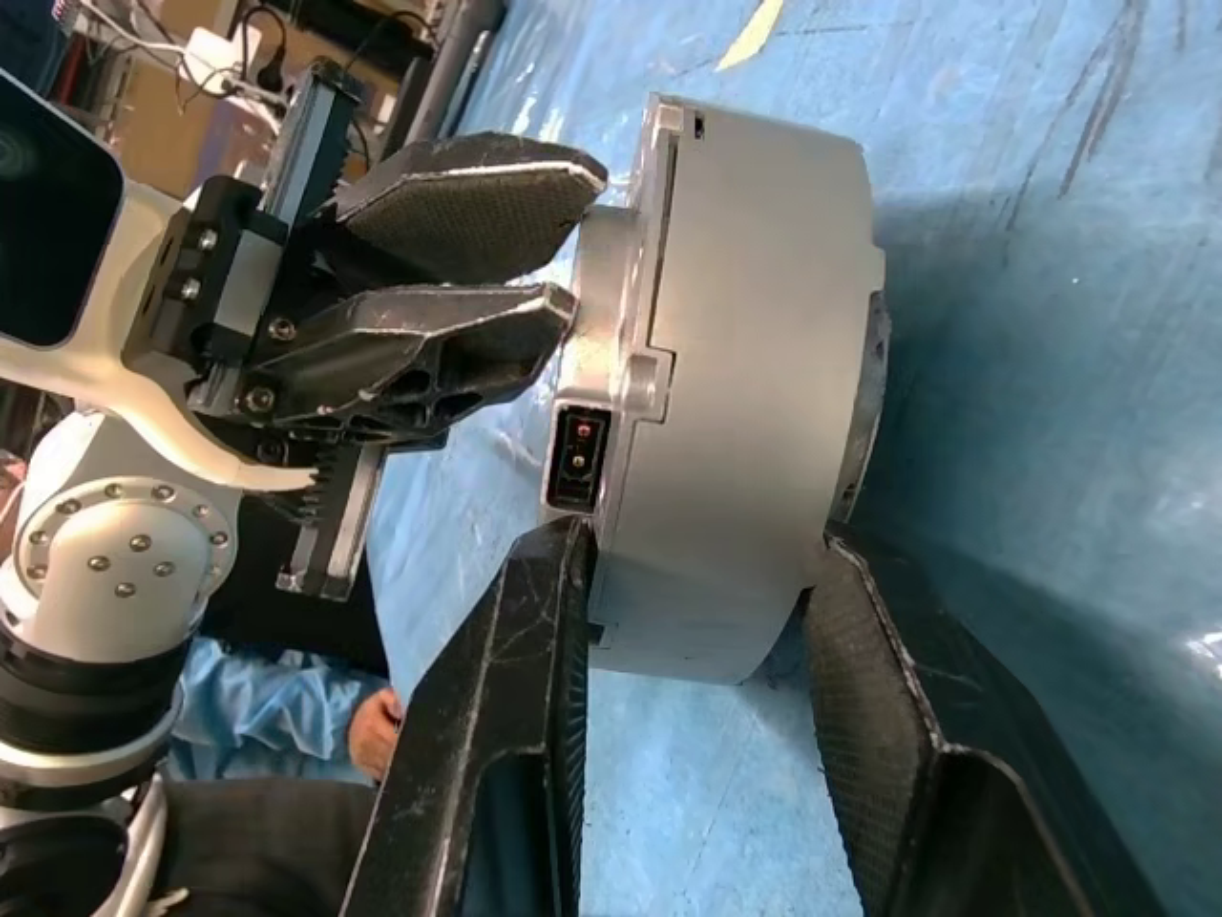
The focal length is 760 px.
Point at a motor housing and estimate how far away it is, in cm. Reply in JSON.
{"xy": [736, 384], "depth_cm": 8.5}
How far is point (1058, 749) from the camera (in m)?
0.060
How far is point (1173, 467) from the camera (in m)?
0.078
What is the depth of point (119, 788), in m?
0.262
